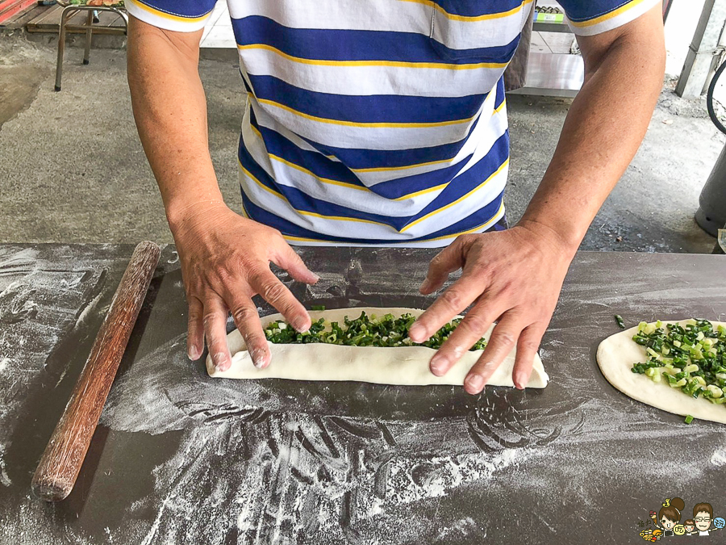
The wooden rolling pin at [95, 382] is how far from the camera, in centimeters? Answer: I'd say 68.3 cm.
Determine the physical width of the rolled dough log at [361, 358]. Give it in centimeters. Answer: 7.0 cm, roughly.
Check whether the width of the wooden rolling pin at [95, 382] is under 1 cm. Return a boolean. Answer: False
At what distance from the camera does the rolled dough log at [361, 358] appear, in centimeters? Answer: Roughly 73.4 cm.
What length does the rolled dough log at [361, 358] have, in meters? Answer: About 0.323 m, I think.
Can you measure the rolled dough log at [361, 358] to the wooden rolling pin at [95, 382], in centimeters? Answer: Roughly 24.6 cm in a straight line.
